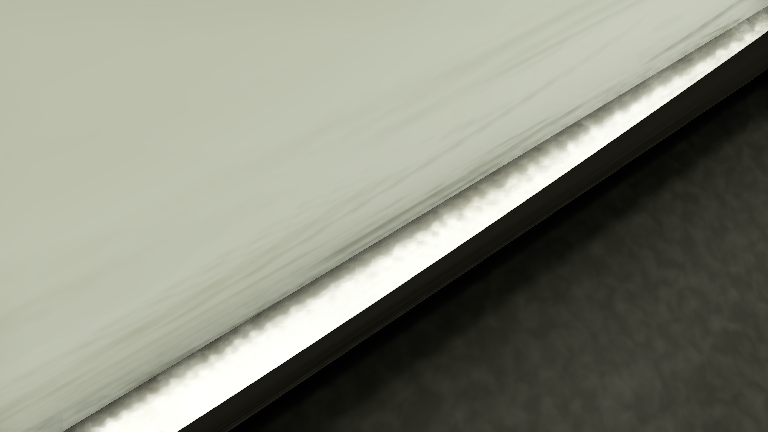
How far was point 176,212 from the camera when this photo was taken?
1.448 ft

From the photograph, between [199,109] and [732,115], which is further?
[732,115]

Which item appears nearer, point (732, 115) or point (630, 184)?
point (630, 184)

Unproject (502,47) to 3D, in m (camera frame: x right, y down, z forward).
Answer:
(0.116, -0.165, 0.560)

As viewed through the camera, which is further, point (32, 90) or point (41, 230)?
point (41, 230)

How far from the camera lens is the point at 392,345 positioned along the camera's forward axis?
1.191m

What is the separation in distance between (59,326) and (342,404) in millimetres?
708

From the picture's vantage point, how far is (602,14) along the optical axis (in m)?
0.676

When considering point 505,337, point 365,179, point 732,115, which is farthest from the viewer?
point 732,115

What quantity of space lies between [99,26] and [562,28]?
521 millimetres

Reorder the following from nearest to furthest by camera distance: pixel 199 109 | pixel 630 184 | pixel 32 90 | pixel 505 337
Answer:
pixel 32 90
pixel 199 109
pixel 505 337
pixel 630 184

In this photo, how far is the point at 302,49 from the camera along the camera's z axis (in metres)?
0.337

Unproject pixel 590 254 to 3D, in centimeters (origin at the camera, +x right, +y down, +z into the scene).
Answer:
(49.0, 9.1, 136.0)

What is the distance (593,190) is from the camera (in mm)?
1420

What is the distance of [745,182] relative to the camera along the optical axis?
60.30 inches

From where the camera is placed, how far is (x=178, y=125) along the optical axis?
330 mm

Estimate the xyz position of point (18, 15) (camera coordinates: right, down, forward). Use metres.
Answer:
(-0.128, -0.070, 0.201)

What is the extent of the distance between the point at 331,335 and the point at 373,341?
46.84 inches

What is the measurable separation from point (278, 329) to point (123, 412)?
12.16 inches

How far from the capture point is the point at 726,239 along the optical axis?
1458 mm

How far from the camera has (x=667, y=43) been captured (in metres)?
1.201

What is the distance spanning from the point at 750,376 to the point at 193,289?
4.286 ft

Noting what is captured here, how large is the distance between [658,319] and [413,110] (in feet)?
3.431
